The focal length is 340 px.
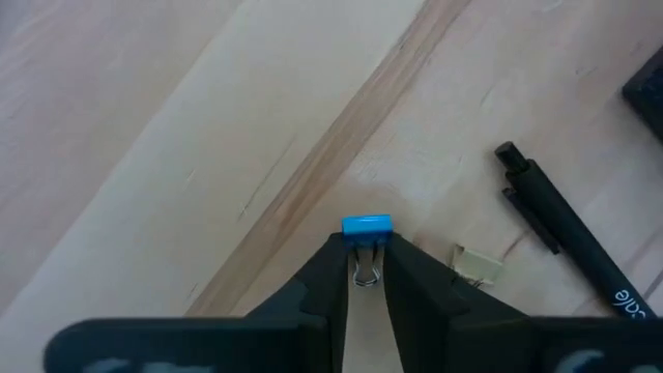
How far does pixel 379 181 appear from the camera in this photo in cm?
11.0

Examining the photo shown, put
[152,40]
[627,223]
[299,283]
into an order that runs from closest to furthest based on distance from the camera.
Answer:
[299,283], [152,40], [627,223]

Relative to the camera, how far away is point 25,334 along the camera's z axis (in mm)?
105

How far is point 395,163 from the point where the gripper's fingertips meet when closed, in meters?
0.03

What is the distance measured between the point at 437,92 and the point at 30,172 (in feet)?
0.42

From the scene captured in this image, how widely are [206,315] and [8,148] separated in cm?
7.8

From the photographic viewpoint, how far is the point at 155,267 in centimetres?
10.7

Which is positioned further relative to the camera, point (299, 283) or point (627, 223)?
point (627, 223)

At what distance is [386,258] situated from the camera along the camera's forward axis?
3.71 inches

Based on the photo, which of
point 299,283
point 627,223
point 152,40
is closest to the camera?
point 299,283

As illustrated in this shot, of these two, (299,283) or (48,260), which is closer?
(299,283)

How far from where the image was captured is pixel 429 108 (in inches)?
4.29

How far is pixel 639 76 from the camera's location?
0.11 m

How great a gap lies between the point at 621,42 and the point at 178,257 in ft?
0.54

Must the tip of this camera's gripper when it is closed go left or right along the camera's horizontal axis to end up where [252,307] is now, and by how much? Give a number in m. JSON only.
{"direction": "left", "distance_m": 0.037}

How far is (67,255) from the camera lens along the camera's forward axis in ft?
0.34

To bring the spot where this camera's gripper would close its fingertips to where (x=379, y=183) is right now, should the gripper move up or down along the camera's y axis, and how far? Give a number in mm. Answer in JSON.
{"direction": "up", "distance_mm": 21}

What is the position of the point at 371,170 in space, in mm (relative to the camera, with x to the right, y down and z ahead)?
(12, -6, 109)

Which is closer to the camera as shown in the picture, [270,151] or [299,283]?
[299,283]

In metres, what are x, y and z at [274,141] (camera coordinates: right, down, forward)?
(-0.019, -0.015, 0.106)

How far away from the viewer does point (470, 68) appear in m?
0.11

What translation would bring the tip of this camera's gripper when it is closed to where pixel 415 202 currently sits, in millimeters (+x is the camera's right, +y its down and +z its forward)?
(17, -15, 2)

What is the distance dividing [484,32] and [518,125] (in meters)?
0.03

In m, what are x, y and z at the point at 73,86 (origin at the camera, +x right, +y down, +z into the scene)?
(-0.078, -0.031, 0.099)

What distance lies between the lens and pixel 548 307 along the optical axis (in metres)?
0.12

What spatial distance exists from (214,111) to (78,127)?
4.1 cm

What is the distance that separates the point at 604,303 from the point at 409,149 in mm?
94
